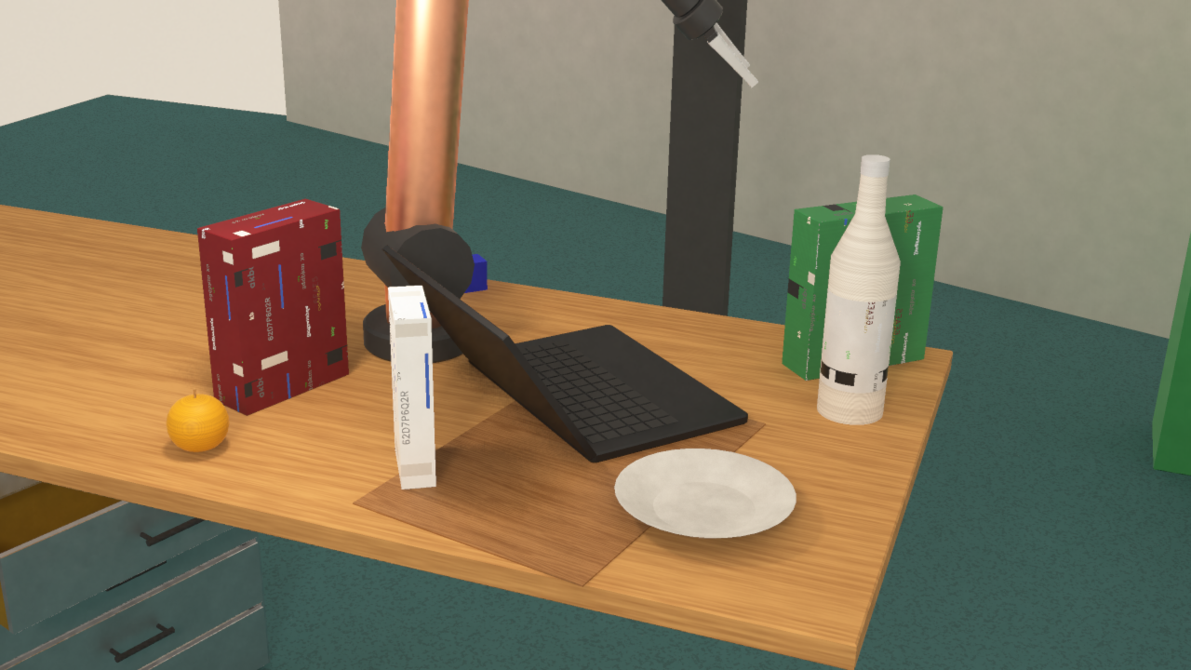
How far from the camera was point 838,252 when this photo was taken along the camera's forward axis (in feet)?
4.813

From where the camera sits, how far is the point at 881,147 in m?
4.692

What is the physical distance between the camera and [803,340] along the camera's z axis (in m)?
1.615

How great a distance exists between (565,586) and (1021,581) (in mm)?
2003

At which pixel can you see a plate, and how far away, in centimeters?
[705,493], 135.2 centimeters

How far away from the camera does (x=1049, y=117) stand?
4293mm

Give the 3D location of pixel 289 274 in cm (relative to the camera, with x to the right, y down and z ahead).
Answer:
(-34.4, -6.9, 150.0)

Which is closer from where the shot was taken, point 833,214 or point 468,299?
point 833,214

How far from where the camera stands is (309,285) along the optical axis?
60.13 inches

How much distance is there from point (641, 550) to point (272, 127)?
5660 mm

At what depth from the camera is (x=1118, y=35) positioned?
408.6 cm

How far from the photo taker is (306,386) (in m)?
1.565

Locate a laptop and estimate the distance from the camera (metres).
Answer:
(584, 379), 1.583 metres

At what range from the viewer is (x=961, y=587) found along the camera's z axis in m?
2.914

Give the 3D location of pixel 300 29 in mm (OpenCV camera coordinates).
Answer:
(-1422, -1471, 6421)

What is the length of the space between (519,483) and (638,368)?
297 mm

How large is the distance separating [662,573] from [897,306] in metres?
0.579

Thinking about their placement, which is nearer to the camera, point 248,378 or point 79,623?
point 248,378
